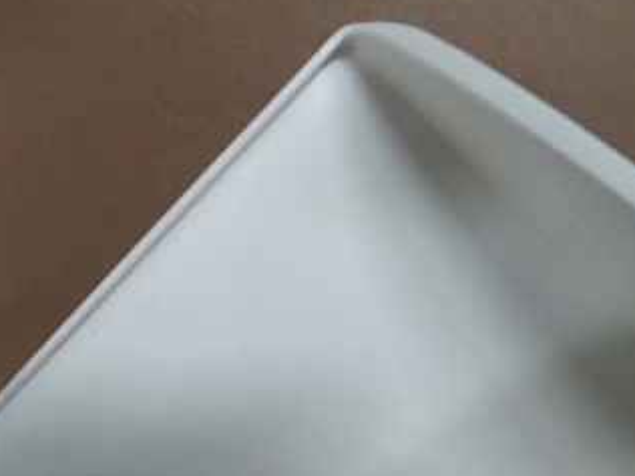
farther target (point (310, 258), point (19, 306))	point (19, 306)
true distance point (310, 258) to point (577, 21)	12 centimeters
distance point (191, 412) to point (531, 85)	14 centimeters
